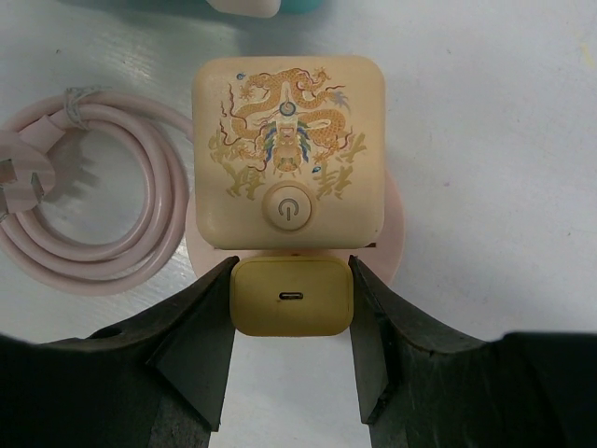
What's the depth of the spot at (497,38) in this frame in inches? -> 7.2 inches
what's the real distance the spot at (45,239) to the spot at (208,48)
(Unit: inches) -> 5.2 inches
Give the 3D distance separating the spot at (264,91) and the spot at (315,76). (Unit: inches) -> 0.6 inches
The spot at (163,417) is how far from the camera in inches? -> 2.8 inches
